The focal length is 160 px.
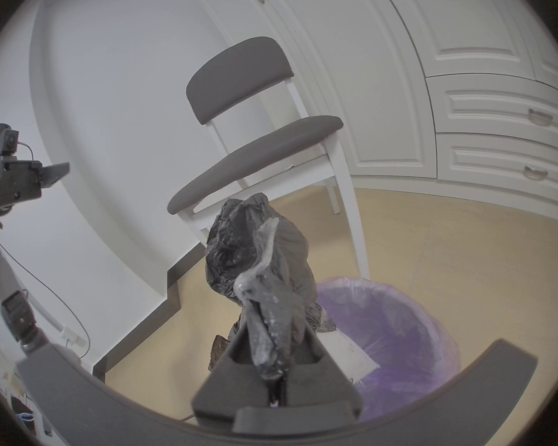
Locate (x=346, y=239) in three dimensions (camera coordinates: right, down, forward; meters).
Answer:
(0.257, 0.063, 0.595)

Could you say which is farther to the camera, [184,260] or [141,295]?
[184,260]

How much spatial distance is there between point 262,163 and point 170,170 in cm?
83.6

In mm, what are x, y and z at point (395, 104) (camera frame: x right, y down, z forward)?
(402, -399, 402)

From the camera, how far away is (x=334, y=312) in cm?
23.6

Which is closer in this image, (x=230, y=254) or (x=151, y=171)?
(x=230, y=254)

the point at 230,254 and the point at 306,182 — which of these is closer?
the point at 230,254

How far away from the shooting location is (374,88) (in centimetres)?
41.3

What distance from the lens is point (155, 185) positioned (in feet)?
2.48

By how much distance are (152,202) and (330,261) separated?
0.95m

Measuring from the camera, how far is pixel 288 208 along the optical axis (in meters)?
0.98

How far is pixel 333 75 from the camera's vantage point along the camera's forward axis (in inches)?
18.46

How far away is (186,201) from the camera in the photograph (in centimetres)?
28.5

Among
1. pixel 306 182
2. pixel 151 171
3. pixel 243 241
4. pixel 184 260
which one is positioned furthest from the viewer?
pixel 184 260

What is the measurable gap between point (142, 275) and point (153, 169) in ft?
1.85

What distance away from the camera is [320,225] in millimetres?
730

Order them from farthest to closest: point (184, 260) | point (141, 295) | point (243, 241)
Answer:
1. point (184, 260)
2. point (141, 295)
3. point (243, 241)

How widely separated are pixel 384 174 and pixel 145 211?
123.9cm

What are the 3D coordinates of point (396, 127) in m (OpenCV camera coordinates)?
(0.431, -0.339, 0.459)

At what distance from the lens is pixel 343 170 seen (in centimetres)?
25.5

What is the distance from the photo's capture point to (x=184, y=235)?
911mm

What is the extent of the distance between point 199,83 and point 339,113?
0.57 m

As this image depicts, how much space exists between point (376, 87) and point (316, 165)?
481mm
